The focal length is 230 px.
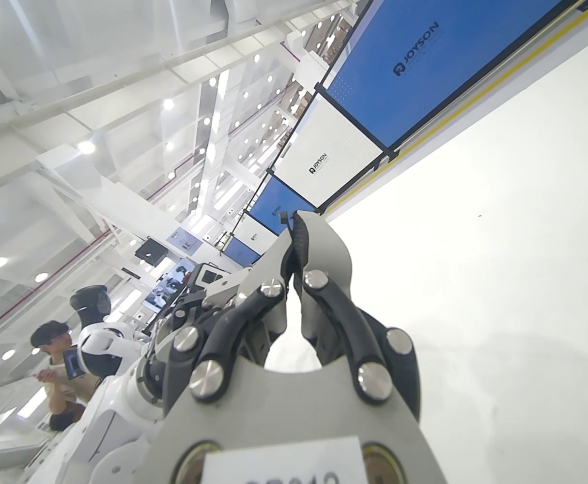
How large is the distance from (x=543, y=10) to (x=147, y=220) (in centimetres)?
668.4

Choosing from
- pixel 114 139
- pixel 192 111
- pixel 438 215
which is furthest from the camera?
pixel 192 111

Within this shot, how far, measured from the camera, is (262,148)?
739.5cm

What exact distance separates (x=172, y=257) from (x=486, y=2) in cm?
643.1

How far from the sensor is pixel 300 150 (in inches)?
108.64

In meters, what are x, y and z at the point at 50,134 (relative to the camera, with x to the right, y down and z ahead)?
(-4.612, -2.054, 4.069)

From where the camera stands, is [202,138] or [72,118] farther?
[202,138]

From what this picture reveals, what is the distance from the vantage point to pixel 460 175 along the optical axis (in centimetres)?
29.3

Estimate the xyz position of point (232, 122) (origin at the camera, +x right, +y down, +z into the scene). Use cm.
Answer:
(-201.2, -409.4, 719.4)

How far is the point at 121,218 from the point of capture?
5162 millimetres

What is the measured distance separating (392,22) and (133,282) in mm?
7436

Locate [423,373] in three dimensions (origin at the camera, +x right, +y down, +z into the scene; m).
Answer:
(0.112, 0.112, 0.188)

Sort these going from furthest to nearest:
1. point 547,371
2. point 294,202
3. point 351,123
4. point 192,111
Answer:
point 192,111, point 294,202, point 351,123, point 547,371

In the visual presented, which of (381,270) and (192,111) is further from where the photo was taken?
(192,111)

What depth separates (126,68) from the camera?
16.944ft

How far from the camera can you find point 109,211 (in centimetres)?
506.4

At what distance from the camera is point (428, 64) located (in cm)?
165.1

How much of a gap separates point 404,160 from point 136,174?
23.505ft

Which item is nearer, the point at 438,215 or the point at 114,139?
the point at 438,215

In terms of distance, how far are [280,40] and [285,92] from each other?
1429 mm

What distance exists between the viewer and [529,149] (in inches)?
8.79

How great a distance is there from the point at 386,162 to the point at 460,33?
1.078 metres

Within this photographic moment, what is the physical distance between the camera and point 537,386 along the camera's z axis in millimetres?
129
